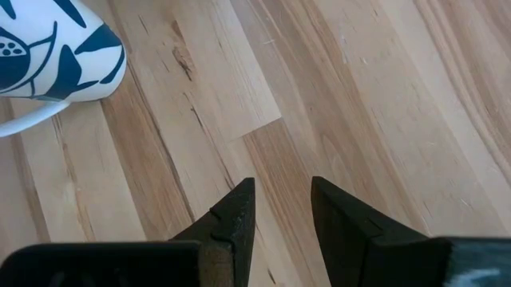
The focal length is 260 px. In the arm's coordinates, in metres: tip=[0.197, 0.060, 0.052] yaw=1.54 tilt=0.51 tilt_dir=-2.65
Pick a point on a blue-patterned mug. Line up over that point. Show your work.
Blue-patterned mug: at (62, 57)
Where the gripper would land: (303, 179)
Gap right in the picture ≈ -0.132 m
Gap up in the picture ≈ 0.073 m
Picture right, in the arm's axes = (cos(yaw), sin(yaw)) = (cos(1.54), sin(1.54)) = (0.031, 1.000)
Picture up, in the arm's axes = (-sin(yaw), cos(yaw)) = (-1.000, 0.031)
Move = gap right × picture right + gap up × picture up = -0.132 × (0.031, 1.000) + 0.073 × (-1.000, 0.031) = (-0.077, -0.130) m
Goal = tip + move = (0.197, 0.060) + (-0.077, -0.130) = (0.120, -0.070) m
Length of the move = √((-0.077)² + (-0.130)²) = 0.151 m
Already lined up (within 0.02 m)? 0.151 ≥ 0.02, so no
